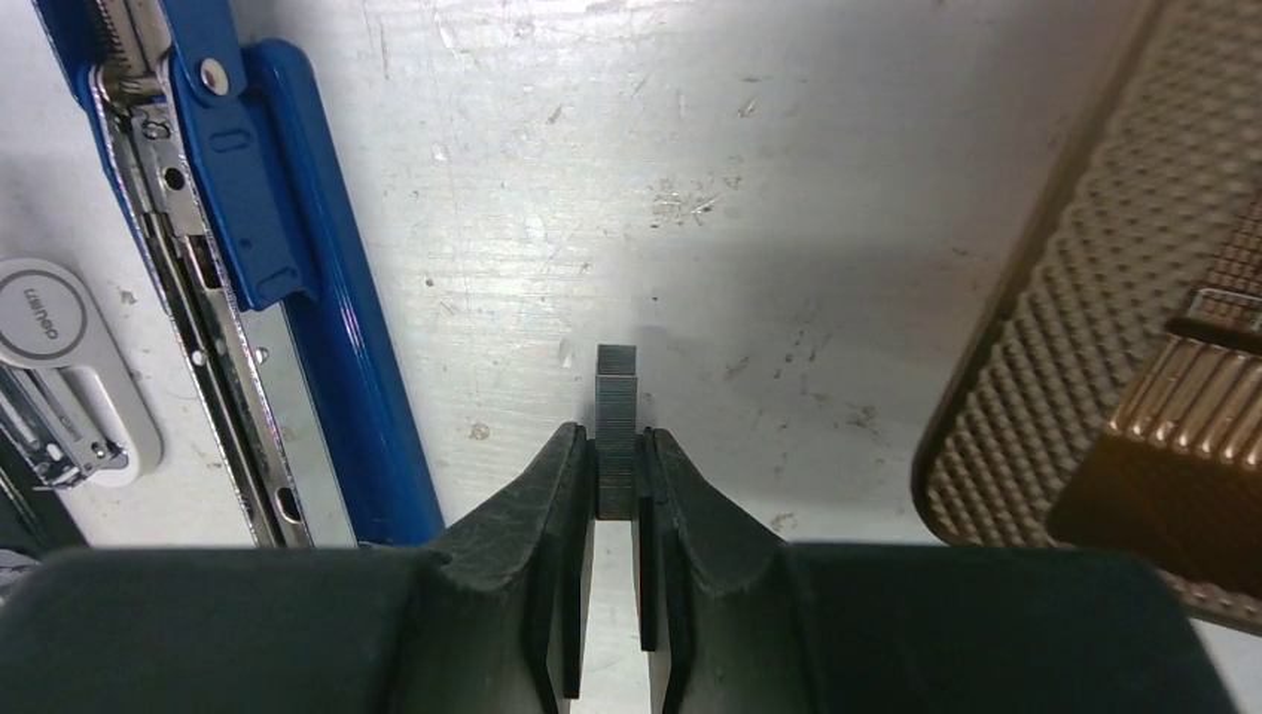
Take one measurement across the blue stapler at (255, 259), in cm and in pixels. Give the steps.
Physical size ≈ 3.9 cm
Opposite edges: (162, 298), (353, 220)
Size in pixels = sqrt((353 - 162)^2 + (298 - 220)^2) = 206 px
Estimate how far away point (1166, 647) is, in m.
0.030
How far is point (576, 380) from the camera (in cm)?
14.9
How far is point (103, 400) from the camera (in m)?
0.164
